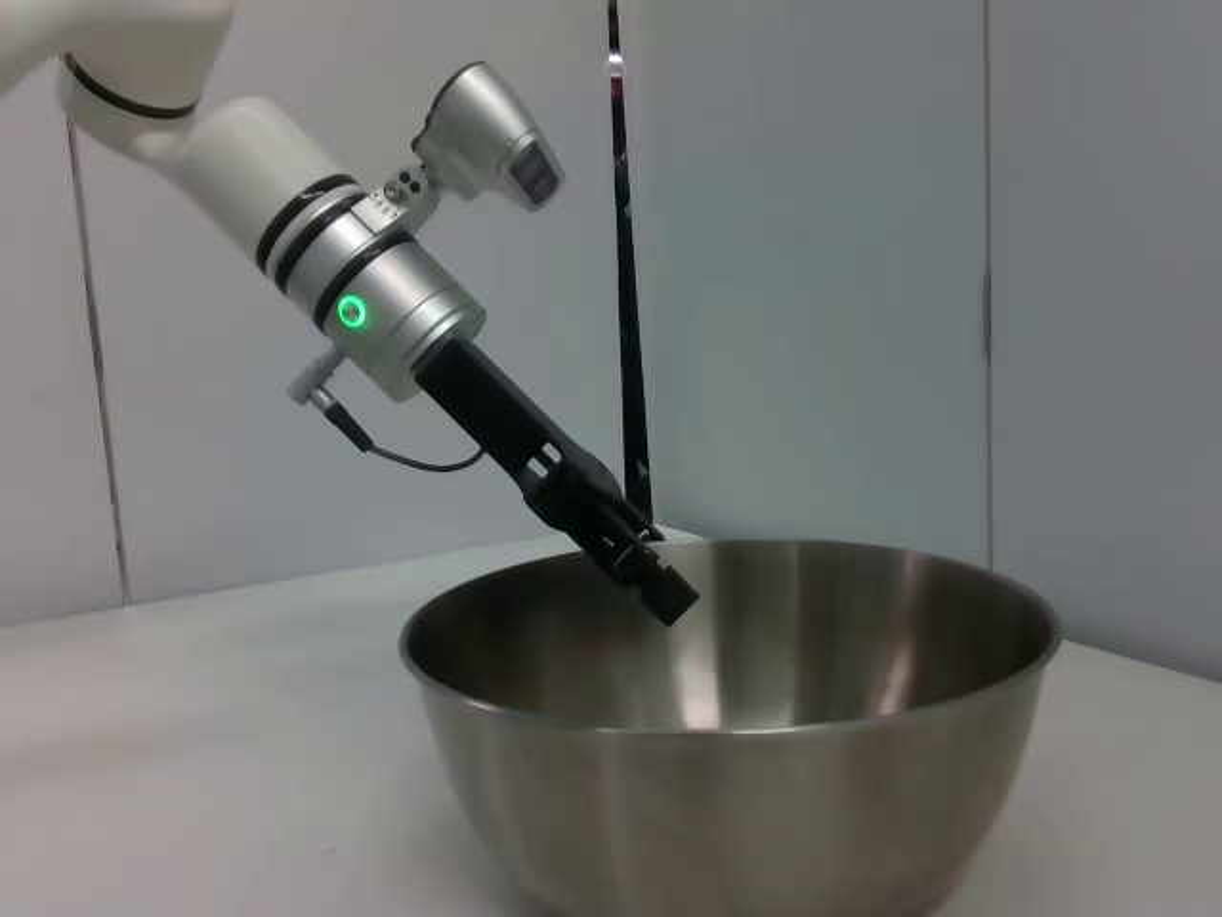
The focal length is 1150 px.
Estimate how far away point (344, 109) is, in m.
0.848
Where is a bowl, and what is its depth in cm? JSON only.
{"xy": [795, 753], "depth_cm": 30.7}
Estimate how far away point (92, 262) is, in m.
0.780
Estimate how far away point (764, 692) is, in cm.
50.8
